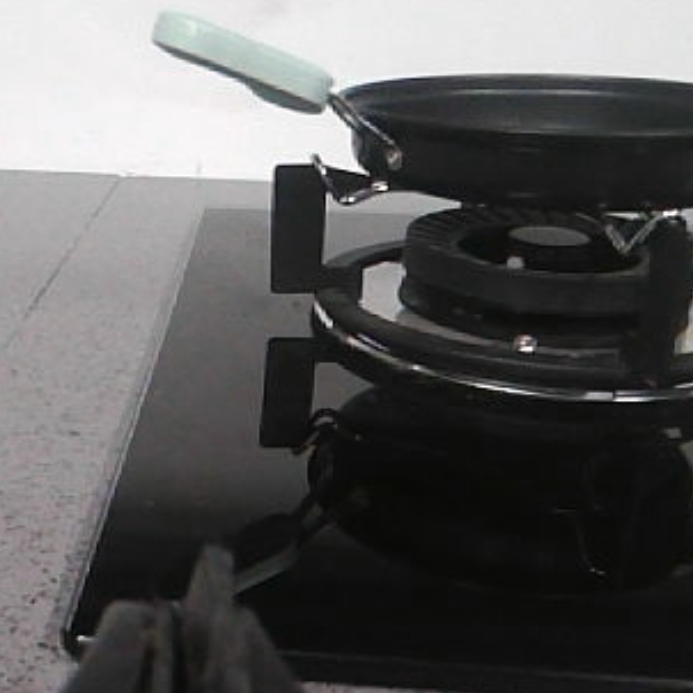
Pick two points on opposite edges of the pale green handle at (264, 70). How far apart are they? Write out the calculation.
True size ≈ 6.3 cm
Edges: (156, 21), (329, 100)
Size in the image = √((329 - 156)² + (100 - 21)²) = 190 px
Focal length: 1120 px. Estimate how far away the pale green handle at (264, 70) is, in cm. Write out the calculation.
Depth = focal length × true size / size in the image = 1120 × 6.3 / 190 = 37.1 cm
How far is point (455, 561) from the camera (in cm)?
28.6
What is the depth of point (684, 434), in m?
0.36
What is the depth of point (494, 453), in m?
0.34
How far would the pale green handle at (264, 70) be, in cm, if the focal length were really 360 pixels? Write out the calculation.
Depth = focal length × true size / size in the image = 360 × 6.3 / 190 = 11.9 cm
